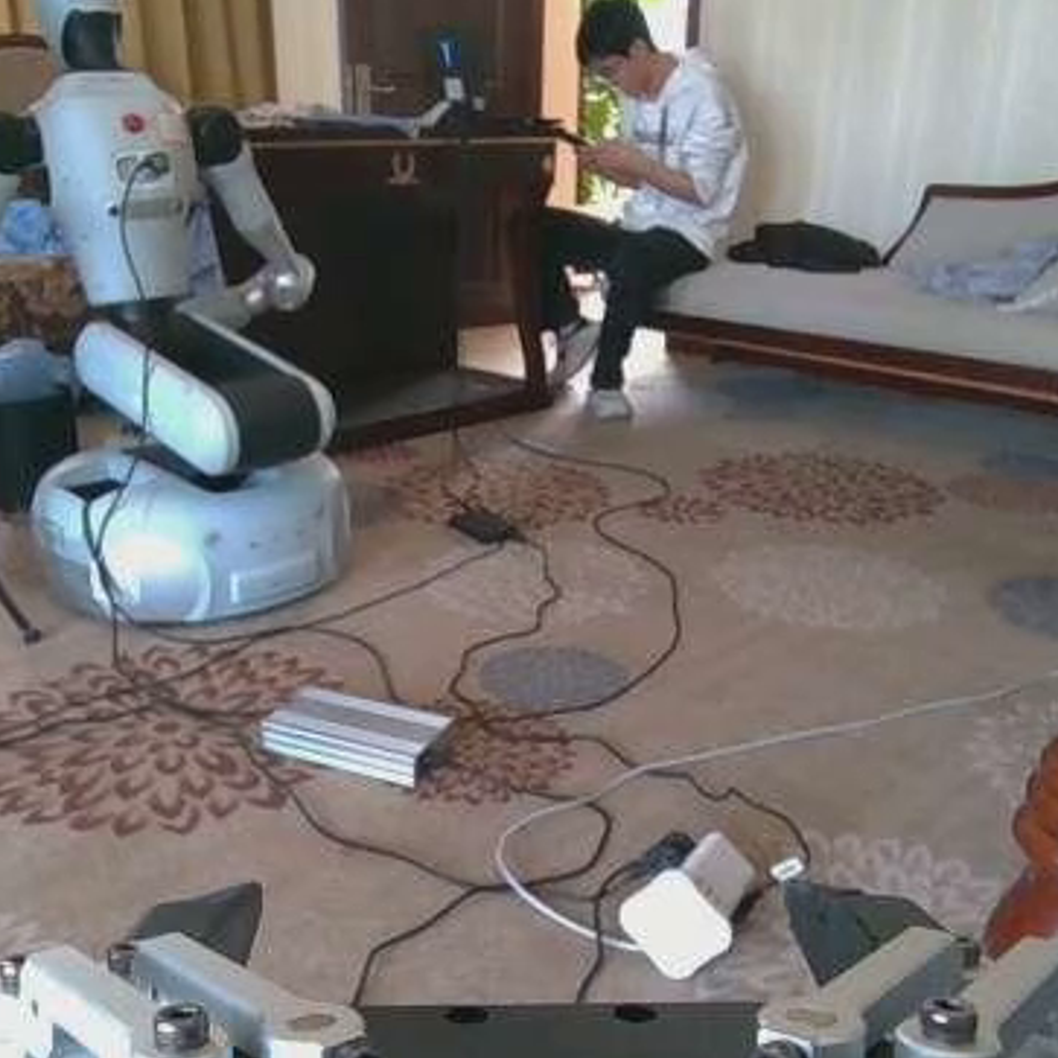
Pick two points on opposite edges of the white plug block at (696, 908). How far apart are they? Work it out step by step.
Physical size ~ 9.7 cm
Edge pixels: (668, 873), (726, 946)
Apparent size = sqrt((726 - 668)**2 + (946 - 873)**2) = 93 px
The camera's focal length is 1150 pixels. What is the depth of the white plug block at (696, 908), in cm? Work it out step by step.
Distance = focal length * physical size / apparent size = 1150 * 9.7 / 93 = 119.9 cm
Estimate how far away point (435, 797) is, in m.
1.574
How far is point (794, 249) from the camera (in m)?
3.722
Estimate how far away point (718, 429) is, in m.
3.324
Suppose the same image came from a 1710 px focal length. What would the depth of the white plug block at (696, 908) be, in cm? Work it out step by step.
Distance = focal length * physical size / apparent size = 1710 * 9.7 / 93 = 178.4 cm
